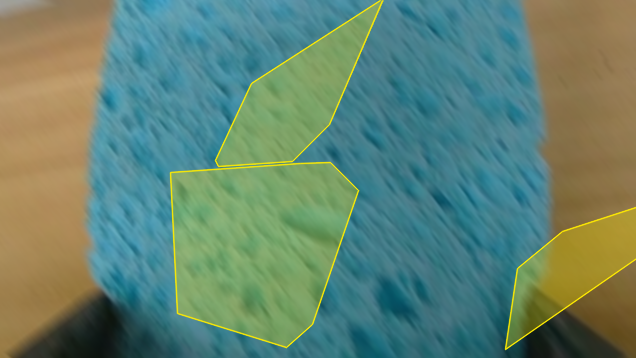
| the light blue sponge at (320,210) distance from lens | 3.4 inches |
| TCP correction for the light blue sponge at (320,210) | right by 0.0 inches, up by 0.8 inches |
